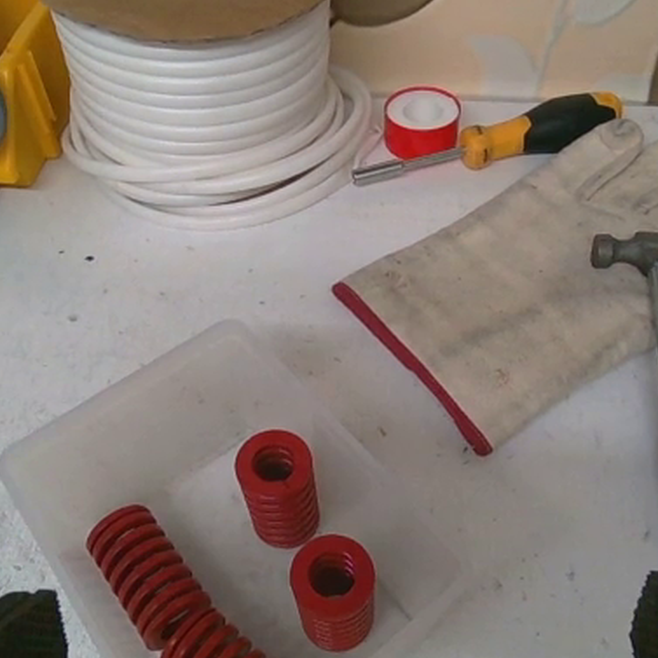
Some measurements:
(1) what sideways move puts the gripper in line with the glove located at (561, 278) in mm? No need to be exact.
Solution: 117 mm to the right.
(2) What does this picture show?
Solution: A white work surface holds a spool of white cable, a work glove, a screwdriver-like tool, a roll of tape, part of a hammer and a translucent bin with red coil springs in it.
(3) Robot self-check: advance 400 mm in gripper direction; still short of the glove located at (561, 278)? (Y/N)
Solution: N.
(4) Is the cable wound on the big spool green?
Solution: No, the cable on the spool is white.
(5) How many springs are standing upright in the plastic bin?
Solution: Two springs are standing upright in the bin.
